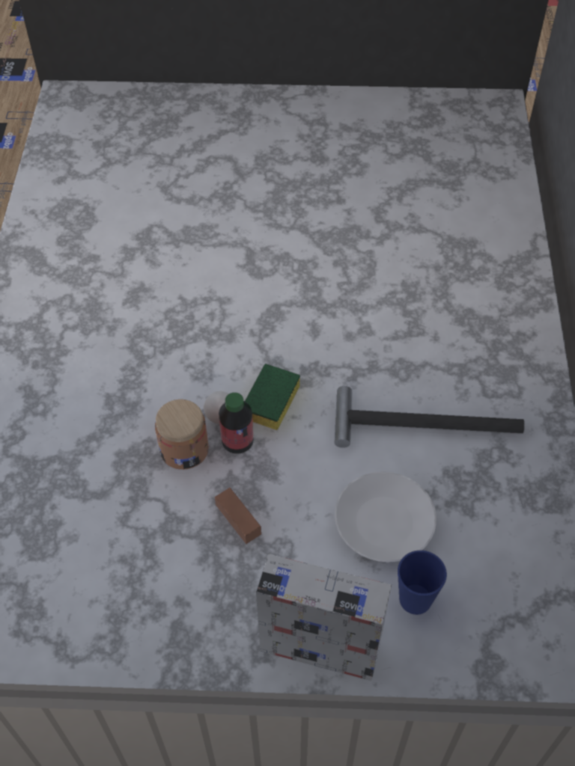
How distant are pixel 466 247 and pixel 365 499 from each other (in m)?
0.609

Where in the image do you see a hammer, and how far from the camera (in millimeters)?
(412, 420), 1673 millimeters

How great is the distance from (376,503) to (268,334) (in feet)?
1.300

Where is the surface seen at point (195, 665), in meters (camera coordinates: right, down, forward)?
(-0.135, 0.415, 1.449)

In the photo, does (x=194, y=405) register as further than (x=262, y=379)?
No

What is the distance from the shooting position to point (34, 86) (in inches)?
133.18

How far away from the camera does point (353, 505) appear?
1.593 m

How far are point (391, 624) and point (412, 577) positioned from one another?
76 mm

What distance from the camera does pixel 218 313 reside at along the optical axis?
1.843 m

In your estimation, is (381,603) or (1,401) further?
(1,401)

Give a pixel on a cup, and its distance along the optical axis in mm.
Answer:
(420,580), 1506 mm

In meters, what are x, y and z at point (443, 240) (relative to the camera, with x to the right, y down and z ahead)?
(0.308, -0.282, 1.950)

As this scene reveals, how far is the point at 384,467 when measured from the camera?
1.646 meters

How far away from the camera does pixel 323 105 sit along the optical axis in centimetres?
219.5

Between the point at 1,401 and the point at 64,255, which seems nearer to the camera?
the point at 1,401

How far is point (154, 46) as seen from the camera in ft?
7.110

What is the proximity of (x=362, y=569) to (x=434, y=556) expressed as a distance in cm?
13.8

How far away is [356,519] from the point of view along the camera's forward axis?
158.4 centimetres

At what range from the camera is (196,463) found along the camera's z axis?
163.5 centimetres
